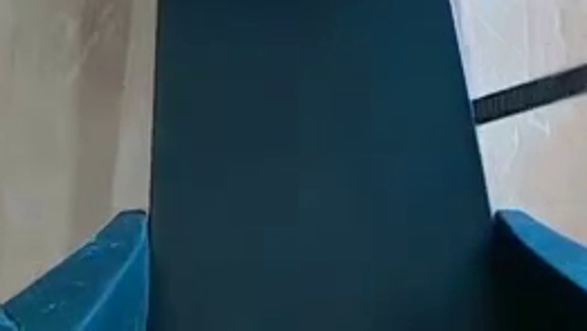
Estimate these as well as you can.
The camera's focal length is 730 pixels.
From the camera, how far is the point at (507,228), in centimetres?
10.0cm
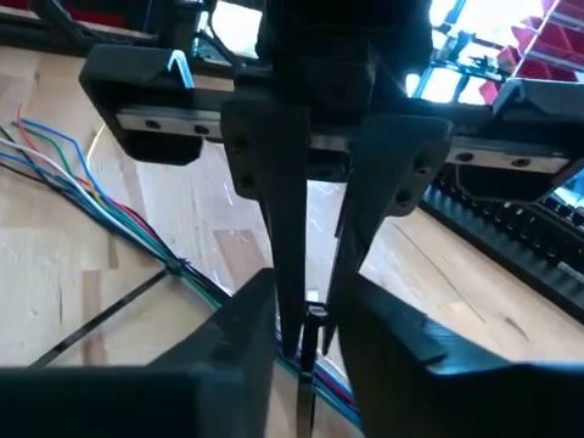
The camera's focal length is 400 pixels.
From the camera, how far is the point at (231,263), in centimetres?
26.2cm
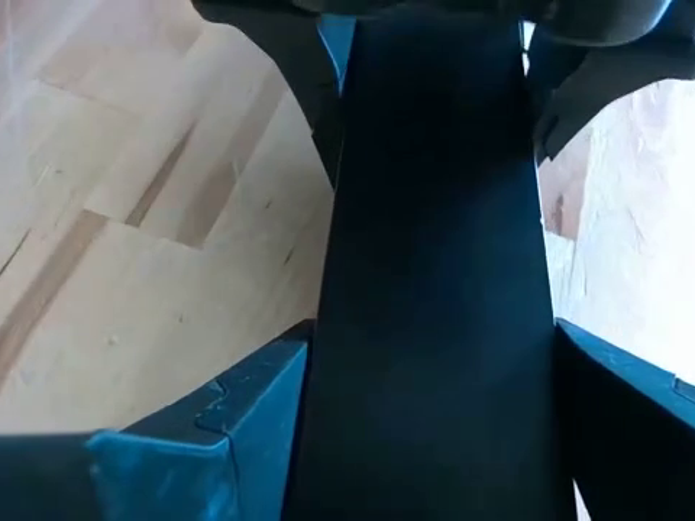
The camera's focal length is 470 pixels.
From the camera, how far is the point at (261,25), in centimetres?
11.4cm
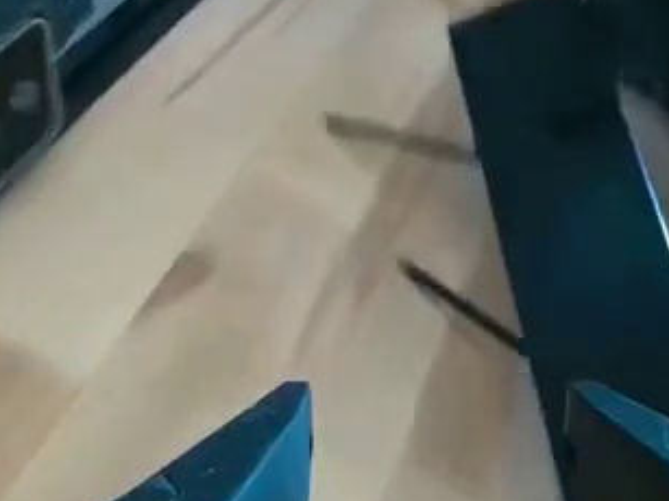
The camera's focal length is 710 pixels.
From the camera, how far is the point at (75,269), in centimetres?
21.0cm
